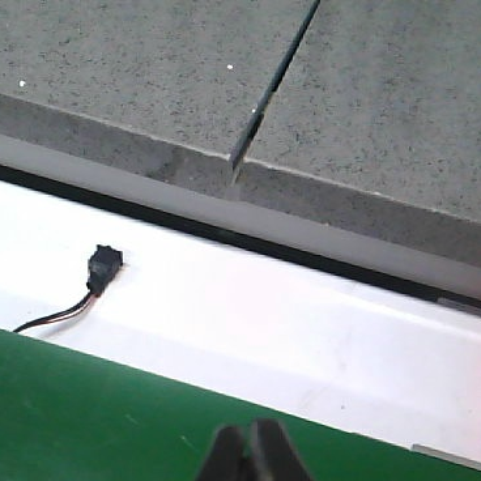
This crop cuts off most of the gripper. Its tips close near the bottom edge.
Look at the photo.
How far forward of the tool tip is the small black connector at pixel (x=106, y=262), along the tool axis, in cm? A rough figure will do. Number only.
37
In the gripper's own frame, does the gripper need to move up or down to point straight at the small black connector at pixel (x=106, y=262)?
down
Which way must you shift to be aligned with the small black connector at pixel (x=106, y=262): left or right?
left
